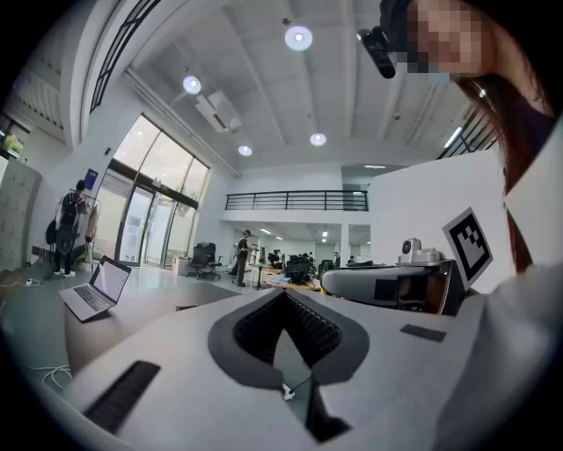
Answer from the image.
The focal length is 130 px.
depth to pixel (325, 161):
16.0 ft
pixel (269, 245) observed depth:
26.1 ft
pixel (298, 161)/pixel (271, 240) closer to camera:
Pixel (298, 161)
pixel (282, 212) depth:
15.8 ft
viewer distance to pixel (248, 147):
14.9 ft
